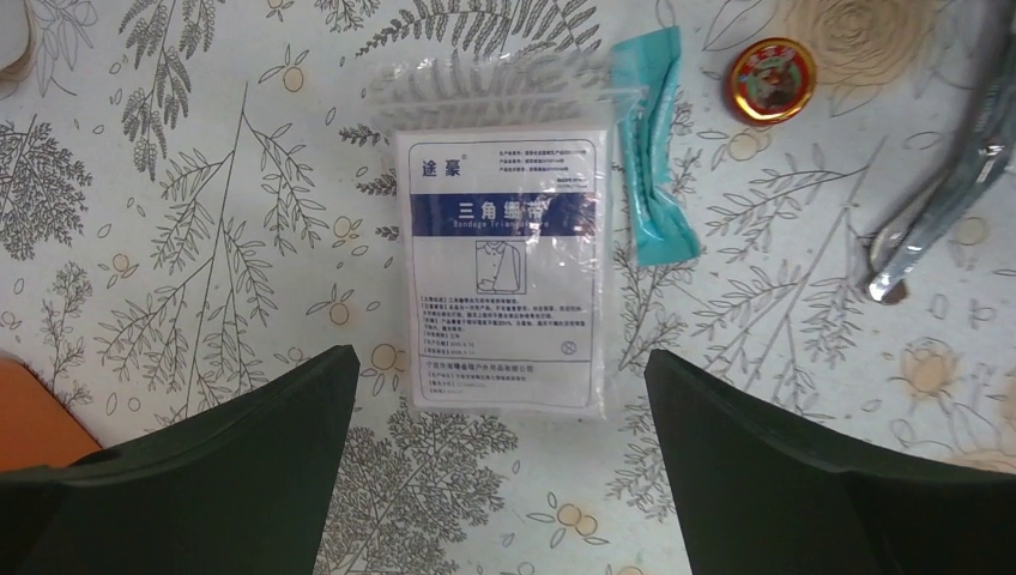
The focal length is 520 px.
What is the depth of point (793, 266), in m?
0.174
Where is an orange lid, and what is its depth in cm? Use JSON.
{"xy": [770, 89], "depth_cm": 15.9}
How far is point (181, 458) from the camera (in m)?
0.072
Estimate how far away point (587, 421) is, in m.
0.194
